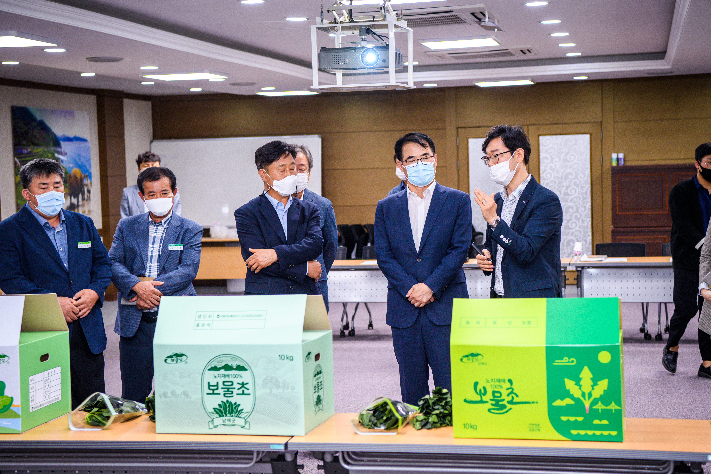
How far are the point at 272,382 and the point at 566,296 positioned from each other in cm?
798

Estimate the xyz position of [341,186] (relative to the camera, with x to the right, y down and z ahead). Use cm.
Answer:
(-23, -83, 1062)

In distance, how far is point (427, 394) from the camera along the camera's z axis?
293cm

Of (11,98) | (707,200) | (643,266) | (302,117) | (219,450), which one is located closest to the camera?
(219,450)

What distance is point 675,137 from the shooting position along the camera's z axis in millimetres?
9398

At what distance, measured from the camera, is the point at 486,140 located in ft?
10.2

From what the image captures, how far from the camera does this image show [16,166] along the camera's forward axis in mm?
8445

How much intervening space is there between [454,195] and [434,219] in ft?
0.52

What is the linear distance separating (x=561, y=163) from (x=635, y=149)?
3.52ft

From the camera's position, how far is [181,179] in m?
10.7

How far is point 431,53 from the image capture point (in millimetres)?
7859

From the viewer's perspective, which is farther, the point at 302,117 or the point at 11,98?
the point at 302,117

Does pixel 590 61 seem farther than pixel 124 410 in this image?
Yes

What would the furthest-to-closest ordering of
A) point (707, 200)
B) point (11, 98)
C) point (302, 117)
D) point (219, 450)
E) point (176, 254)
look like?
point (302, 117)
point (11, 98)
point (707, 200)
point (176, 254)
point (219, 450)

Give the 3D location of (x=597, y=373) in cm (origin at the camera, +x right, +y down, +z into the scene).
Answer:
(66, 37, 174)

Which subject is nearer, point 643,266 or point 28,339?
point 28,339

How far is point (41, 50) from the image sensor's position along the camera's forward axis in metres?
6.04

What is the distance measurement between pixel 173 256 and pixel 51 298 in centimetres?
121

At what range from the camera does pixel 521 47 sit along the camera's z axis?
7801 mm

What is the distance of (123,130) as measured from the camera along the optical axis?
1020 cm

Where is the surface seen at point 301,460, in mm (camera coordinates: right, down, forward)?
(-295, 1228, 3510)

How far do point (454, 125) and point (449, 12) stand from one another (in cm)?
449

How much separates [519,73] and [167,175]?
6630 millimetres
